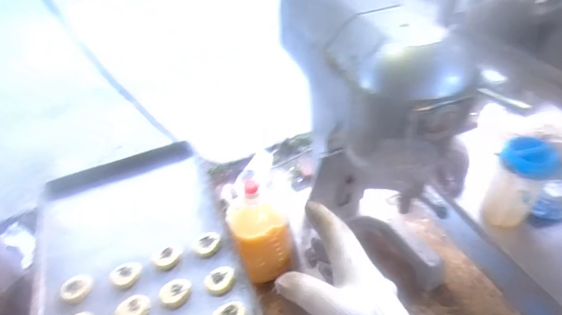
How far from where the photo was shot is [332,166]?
3.319ft

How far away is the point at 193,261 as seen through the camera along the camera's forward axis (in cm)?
78.2

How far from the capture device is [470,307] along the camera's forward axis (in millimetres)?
911

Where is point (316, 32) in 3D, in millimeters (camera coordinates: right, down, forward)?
(82, -284, 877)

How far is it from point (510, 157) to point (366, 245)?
1.424ft

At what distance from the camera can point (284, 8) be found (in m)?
0.844

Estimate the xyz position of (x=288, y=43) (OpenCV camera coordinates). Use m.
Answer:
(0.018, -0.261, 0.880)

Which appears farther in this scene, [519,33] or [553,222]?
[553,222]

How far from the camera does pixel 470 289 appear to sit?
93.3 centimetres

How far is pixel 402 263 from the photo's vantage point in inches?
40.26

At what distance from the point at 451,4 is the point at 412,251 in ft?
2.049

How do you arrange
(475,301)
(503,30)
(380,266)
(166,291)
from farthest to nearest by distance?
1. (380,266)
2. (475,301)
3. (503,30)
4. (166,291)

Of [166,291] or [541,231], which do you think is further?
[541,231]

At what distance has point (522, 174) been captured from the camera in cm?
87.7

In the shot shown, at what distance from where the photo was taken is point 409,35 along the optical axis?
0.865 m

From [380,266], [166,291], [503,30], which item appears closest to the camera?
[166,291]

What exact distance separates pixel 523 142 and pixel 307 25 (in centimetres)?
57.0

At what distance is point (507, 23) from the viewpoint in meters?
0.810

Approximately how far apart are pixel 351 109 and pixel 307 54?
0.565 ft

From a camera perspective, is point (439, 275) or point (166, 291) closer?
point (166, 291)

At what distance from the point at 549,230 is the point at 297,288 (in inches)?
33.98

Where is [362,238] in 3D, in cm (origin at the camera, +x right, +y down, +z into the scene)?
(23.3, 23.2, 105.9)

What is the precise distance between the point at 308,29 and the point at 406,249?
0.633 m
